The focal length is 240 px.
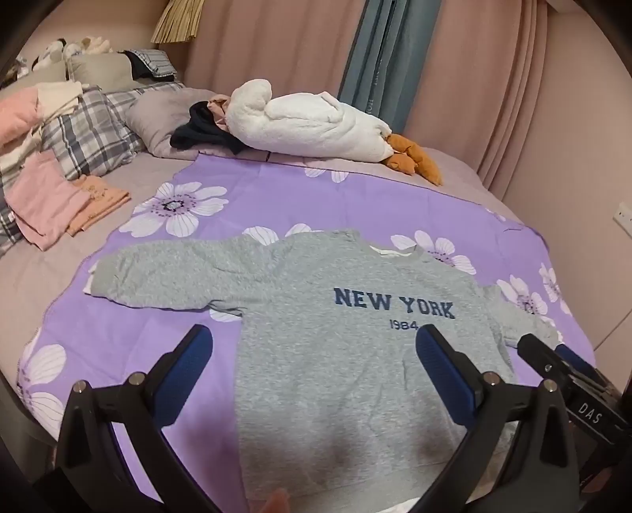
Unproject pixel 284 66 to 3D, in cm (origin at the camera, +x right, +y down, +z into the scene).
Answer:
(-18.3, -109.1, 104.8)

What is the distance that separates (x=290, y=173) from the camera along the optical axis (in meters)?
0.645

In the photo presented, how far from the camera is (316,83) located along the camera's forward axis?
1.107 meters

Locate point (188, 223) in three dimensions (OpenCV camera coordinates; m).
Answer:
(-0.249, -0.068, 0.418)

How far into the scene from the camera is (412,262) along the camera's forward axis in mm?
456

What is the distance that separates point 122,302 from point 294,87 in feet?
4.494

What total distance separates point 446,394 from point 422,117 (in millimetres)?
1492

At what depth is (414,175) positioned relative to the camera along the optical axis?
80.4 cm

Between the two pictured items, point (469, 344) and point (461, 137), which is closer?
point (469, 344)

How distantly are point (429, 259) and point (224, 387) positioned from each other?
1.469ft

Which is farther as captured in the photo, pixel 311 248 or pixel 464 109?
pixel 464 109

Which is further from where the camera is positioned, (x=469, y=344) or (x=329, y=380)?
(x=469, y=344)

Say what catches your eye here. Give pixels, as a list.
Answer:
- plaid pillow [91, 134]

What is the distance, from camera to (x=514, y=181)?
122.9 centimetres

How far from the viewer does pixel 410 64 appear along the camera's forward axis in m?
0.956

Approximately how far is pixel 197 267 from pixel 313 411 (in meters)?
0.262

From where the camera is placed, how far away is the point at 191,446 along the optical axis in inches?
6.05

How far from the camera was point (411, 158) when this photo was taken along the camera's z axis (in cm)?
79.2
